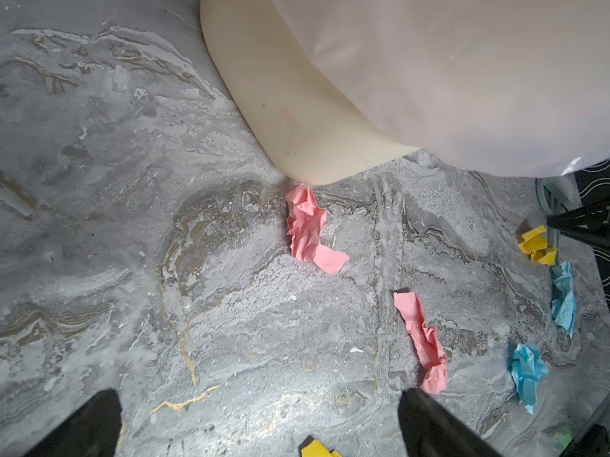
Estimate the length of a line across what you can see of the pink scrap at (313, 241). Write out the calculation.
True size: about 7.4 cm
Edges: (287, 191), (330, 274)
Size in pixels = sqrt((330 - 287)^2 + (274 - 191)^2) = 93 px
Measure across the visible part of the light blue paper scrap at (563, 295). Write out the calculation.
True size: about 9.3 cm
Edges: (563, 262), (563, 328)
Size in pixels = 328 - 262 = 66 px
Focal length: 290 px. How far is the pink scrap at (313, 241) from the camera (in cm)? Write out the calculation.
Distance from the camera = focal length * true size / size in pixels = 290 * 7.4 / 93 = 23.1 cm
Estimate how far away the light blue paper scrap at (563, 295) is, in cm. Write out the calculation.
Distance from the camera = focal length * true size / size in pixels = 290 * 9.3 / 66 = 40.9 cm
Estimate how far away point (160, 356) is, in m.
0.197
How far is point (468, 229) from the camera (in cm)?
37.1
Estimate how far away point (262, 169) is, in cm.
24.9
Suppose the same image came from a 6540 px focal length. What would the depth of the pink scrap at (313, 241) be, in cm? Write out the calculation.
Distance from the camera = focal length * true size / size in pixels = 6540 * 7.4 / 93 = 520.4 cm
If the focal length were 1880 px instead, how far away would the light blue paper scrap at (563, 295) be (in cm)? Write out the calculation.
Distance from the camera = focal length * true size / size in pixels = 1880 * 9.3 / 66 = 264.9 cm
